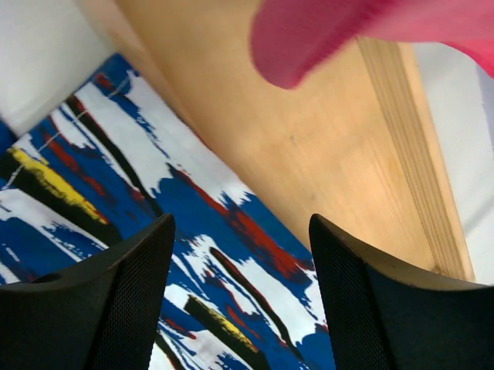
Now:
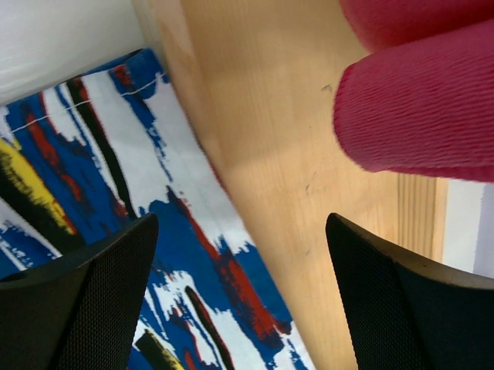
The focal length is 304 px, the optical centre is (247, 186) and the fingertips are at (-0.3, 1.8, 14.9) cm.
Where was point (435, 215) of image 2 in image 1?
[423, 127]
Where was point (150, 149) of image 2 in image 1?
[144, 136]
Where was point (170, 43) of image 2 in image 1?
[123, 45]
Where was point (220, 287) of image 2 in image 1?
[236, 238]
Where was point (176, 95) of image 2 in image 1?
[149, 84]
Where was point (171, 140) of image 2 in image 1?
[157, 122]
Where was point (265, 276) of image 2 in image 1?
[273, 220]
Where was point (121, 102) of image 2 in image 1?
[110, 103]
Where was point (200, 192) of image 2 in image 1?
[194, 159]
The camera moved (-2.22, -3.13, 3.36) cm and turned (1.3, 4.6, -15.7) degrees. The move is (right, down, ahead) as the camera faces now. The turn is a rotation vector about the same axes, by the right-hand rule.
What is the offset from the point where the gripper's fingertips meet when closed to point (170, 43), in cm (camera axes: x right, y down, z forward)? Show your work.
In image 1: (123, 45)
Lens distortion: too large to triangulate
Depth ≈ 15.6 cm
Right of the camera = (x - centre x) * depth / focal length = (170 - 247) * 15.6 / 304 = -4.0 cm
Down from the camera = (y - centre y) * depth / focal length = (43 - 186) * 15.6 / 304 = -7.3 cm
Offset = (right, down, depth) - fingertips = (-4.0, -7.3, 15.6) - (-0.3, 1.8, 14.9) = (-3.7, -9.1, 0.7) cm
Would the fingertips close on that exact spot? no
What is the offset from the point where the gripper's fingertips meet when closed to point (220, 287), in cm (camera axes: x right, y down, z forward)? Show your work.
In image 1: (236, 238)
Lens distortion: small
Corrected for the turn = (236, 238) rotated by (-1.3, -4.6, 15.7) degrees = (197, 237)
Disparity in y = 237 - 287 = -50 px
Pixels from centre = 237 - 186 = 51 px
Depth = (focal length * move down - pixels from centre * move ahead) / disparity = (304 * (-3.13) - 51 * 3.36) / (-50) = (-951.52 - 171.36) / (-50) = -1122.88 / (-50) = 22.5 cm
Right of the camera = (x - centre x) * depth / focal length = (220 - 247) * 22.5 / 304 = -2.0 cm
Down from the camera = (y - centre y) * depth / focal length = (287 - 186) * 22.5 / 304 = 7.5 cm
Offset = (right, down, depth) - fingertips = (-2.0, 7.5, 22.5) - (-0.3, 1.8, 14.9) = (-1.7, 5.7, 7.6) cm
Would the fingertips close on that exact spot? no
